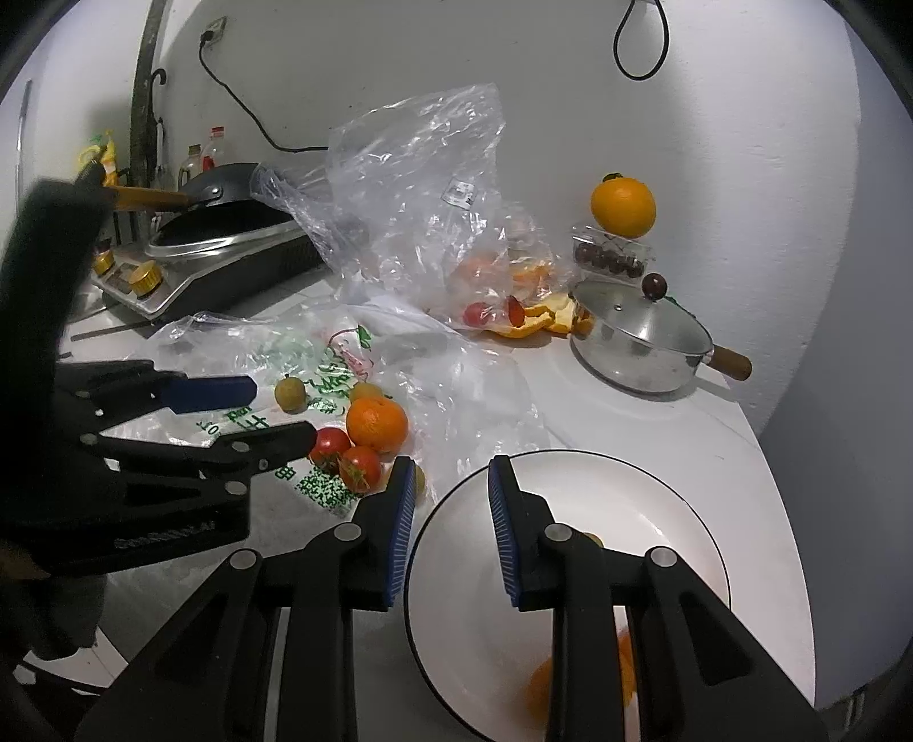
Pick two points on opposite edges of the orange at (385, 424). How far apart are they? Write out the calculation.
True size ~ 3.9 cm
Edges: (346, 424), (408, 424)
Size in the image = 408 - 346 = 62 px
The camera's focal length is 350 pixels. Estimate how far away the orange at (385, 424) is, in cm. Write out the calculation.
Depth = focal length * true size / size in the image = 350 * 3.9 / 62 = 22.0 cm
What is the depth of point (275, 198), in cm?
40.0
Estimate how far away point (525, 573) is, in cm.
6.8
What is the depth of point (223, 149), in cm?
55.8
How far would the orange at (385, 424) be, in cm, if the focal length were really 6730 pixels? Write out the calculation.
Depth = focal length * true size / size in the image = 6730 * 3.9 / 62 = 423.3 cm
